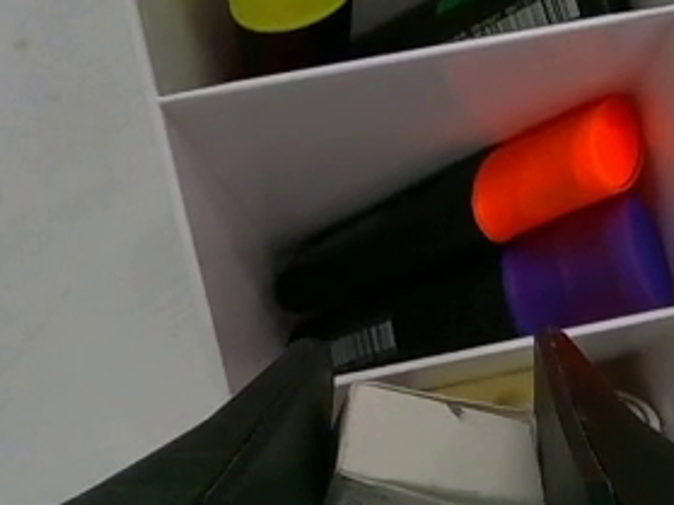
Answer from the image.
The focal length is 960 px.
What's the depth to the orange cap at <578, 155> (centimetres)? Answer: 19.1 cm
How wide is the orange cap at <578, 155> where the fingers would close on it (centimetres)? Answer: 1.9 cm
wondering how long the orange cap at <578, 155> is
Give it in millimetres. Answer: 37 mm
